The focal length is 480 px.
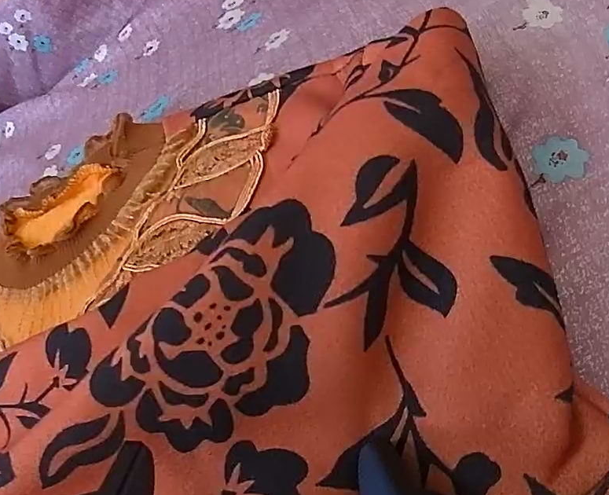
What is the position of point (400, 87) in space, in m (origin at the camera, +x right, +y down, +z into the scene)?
(0.033, -0.054, 0.155)

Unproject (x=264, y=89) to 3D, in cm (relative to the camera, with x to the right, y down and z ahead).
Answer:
(-1.9, -8.1, 23.7)

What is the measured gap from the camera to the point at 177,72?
12.89 inches

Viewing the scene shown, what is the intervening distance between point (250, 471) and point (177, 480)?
2.2cm

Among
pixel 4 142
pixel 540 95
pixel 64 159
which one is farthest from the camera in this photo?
pixel 4 142

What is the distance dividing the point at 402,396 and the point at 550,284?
48 mm

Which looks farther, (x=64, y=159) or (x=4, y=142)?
(x=4, y=142)

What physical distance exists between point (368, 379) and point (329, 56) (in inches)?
7.61

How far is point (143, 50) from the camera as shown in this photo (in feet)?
1.249

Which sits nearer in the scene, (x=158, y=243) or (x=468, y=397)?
(x=468, y=397)

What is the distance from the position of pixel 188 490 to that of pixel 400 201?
9.6cm

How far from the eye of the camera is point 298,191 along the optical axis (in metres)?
0.145

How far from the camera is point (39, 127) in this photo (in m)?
0.407

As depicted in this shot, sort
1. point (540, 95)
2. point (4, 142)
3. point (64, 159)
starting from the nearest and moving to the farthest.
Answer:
point (540, 95), point (64, 159), point (4, 142)

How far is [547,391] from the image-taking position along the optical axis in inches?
3.87

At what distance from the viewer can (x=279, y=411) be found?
116mm

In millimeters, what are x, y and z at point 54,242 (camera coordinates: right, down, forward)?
(-140, -7, 249)

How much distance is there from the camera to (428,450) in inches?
4.03

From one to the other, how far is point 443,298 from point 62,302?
0.193 meters

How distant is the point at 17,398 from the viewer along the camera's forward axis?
153 mm

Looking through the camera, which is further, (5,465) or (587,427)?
(5,465)

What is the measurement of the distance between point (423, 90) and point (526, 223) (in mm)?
56

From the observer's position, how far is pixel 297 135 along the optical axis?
207 mm
